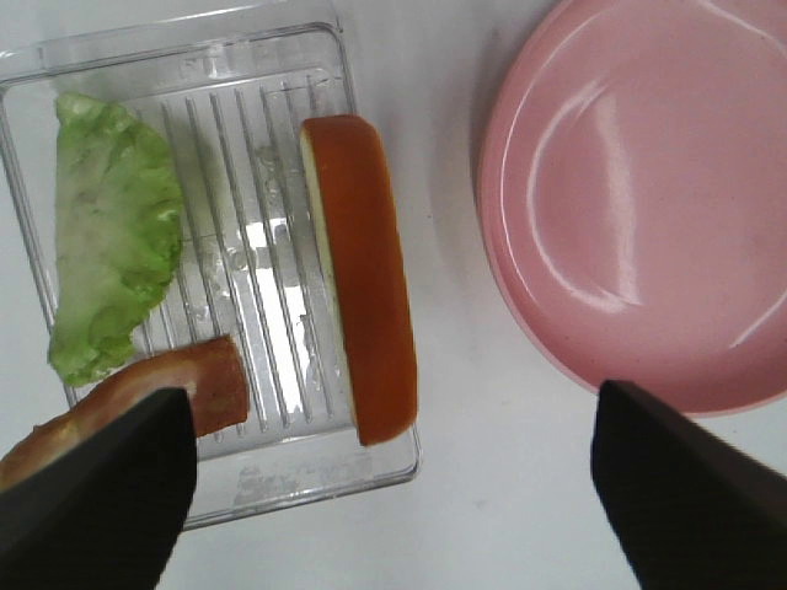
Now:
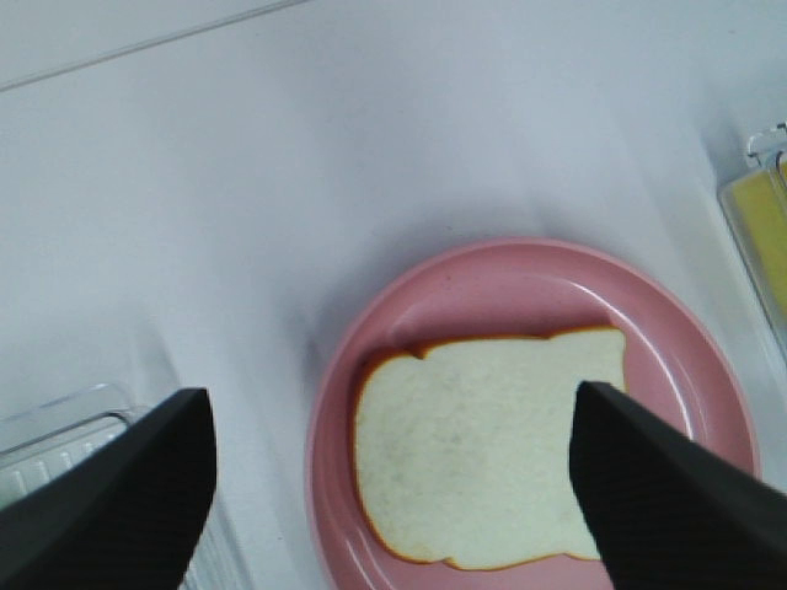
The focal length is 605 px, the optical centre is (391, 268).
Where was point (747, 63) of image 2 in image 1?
out of view
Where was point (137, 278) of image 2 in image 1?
out of view
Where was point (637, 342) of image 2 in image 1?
out of view
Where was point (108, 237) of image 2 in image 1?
out of view
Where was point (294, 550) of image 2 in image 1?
[446, 234]
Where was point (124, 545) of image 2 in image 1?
on the gripper
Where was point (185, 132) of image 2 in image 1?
out of view
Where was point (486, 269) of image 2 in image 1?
out of view
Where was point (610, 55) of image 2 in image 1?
out of view
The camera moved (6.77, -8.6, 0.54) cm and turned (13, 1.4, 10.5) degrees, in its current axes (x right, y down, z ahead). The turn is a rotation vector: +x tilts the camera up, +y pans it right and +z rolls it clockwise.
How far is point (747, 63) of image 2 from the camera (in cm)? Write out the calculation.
In image 1: out of view, so can't triangulate
Depth ≈ 33.8 cm
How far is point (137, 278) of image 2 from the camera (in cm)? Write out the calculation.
In image 1: out of view, so can't triangulate
Depth ≈ 29.1 cm
